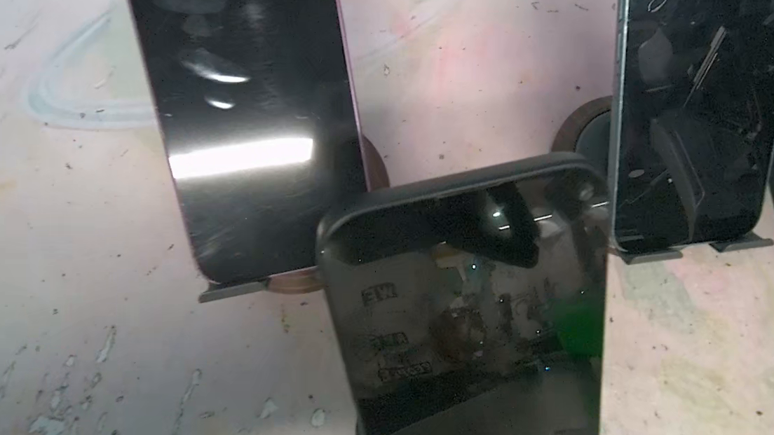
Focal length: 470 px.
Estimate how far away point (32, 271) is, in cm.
23.5
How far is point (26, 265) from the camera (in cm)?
23.6
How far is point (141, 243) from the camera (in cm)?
24.3
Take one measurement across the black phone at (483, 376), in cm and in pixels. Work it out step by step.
True size ≈ 6.8 cm
Edges: (356, 404), (601, 352)
Size in the image = √((601 − 356)² + (404 − 352)²) = 250 px
